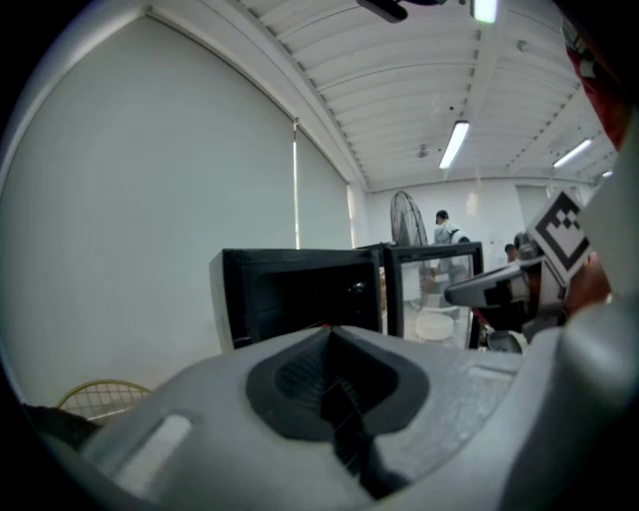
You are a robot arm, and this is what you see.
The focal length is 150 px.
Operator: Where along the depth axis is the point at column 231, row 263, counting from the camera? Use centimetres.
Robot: 16.7 centimetres
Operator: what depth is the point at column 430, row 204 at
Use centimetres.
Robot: 281.6 centimetres
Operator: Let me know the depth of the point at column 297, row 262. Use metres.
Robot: 0.245 metres
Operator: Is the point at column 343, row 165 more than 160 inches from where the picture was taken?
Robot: no
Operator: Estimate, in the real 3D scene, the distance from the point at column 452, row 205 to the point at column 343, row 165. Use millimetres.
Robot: 2543 millimetres
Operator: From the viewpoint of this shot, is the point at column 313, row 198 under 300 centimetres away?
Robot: yes
